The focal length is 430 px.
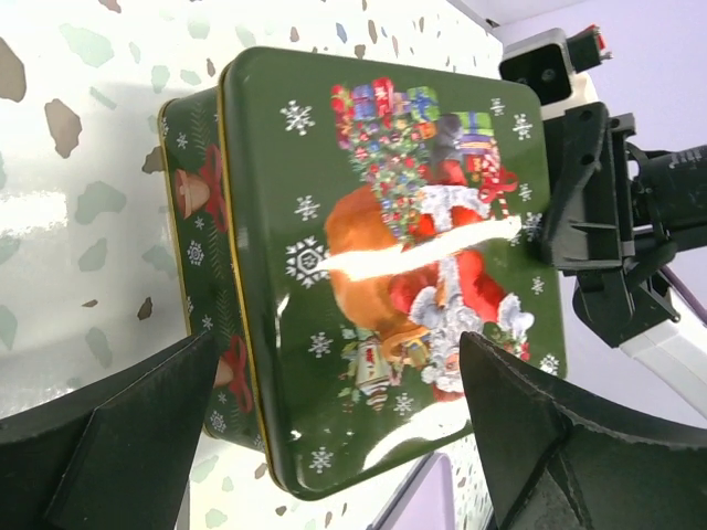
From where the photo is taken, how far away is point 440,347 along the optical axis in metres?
0.184

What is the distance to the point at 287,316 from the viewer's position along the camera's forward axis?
150 millimetres

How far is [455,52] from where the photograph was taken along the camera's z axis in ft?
1.687

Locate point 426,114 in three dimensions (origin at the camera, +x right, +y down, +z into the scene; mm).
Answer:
(29, -66, 185)

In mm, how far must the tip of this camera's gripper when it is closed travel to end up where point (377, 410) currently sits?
41

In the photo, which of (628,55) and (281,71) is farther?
(628,55)

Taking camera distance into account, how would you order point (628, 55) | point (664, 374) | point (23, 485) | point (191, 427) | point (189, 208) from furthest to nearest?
1. point (628, 55)
2. point (664, 374)
3. point (189, 208)
4. point (191, 427)
5. point (23, 485)

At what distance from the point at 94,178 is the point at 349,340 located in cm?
12.0

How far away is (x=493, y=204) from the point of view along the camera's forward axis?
0.205 metres

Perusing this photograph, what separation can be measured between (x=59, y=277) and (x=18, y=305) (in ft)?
0.052

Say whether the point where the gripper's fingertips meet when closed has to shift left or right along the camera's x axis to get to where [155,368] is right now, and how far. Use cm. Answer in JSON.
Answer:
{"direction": "left", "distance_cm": 4.2}

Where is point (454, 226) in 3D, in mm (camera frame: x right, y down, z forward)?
(41, -18, 189)

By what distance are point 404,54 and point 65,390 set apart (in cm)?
37.6

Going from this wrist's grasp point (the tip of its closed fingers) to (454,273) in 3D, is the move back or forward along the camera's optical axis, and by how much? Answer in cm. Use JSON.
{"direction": "forward", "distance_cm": 3.9}

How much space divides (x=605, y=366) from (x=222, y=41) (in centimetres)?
82.1

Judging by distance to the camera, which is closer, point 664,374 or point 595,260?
point 595,260

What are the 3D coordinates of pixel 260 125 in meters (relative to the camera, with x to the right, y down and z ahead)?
(-0.034, -0.049, 0.147)

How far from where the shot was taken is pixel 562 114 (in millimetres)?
286

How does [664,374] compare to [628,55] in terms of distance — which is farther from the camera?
[628,55]

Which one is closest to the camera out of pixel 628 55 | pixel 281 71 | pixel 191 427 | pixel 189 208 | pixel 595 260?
pixel 191 427

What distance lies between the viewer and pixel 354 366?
164mm

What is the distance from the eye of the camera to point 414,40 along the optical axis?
41.7cm

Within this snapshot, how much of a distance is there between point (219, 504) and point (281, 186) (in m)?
0.173

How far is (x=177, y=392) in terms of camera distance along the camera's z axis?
0.374ft

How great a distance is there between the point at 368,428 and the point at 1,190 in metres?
0.155

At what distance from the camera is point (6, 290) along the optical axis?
145 mm

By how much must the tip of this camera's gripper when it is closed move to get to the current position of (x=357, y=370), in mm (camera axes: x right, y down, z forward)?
(7, 15, 17)
